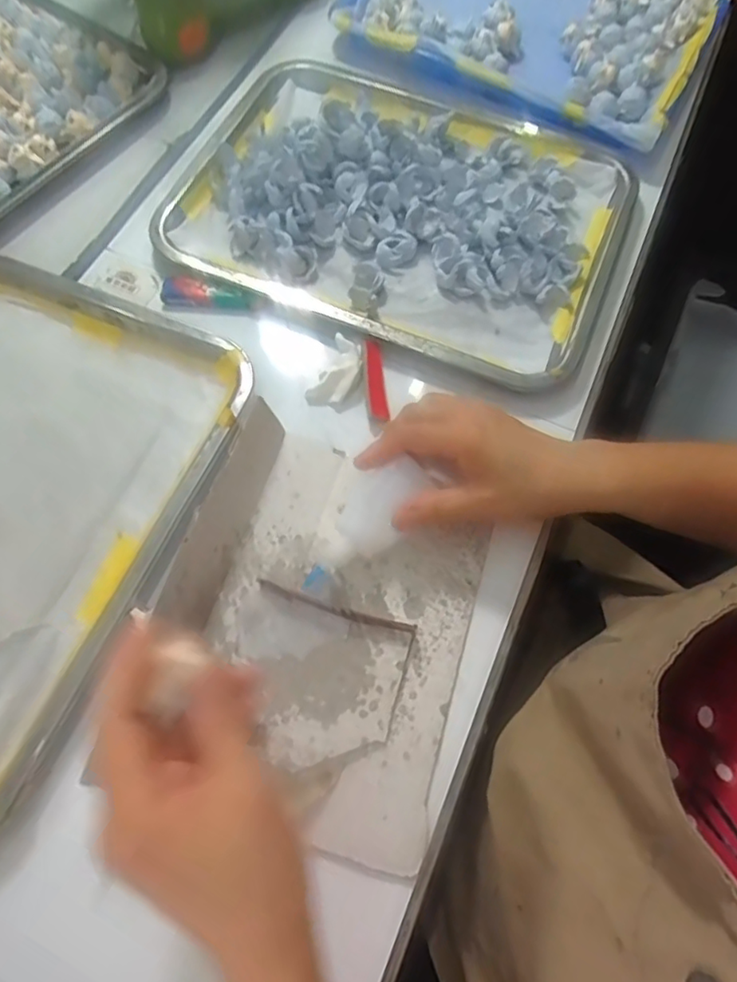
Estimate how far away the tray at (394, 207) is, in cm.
48.4
